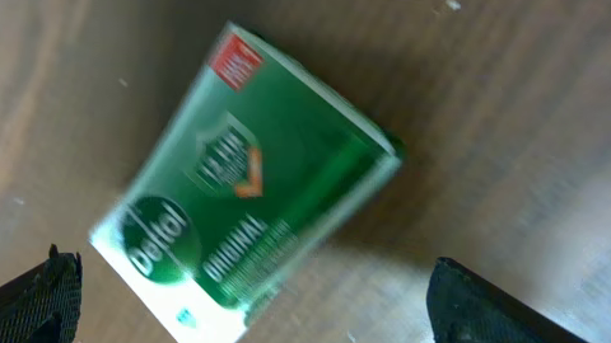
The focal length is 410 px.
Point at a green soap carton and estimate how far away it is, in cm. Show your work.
Position in the image: (273, 159)
Opposite edges: (159, 141), (302, 256)
Span in pixels = sqrt((302 - 159)^2 + (256 - 141)^2) = 184 px
True span ≈ 5.0 cm
Depth = focal length * true span / span in pixels = 410 * 5.0 / 184 = 11.1 cm
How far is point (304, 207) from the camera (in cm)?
10.1
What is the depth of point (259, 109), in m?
0.10
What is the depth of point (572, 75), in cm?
10.0
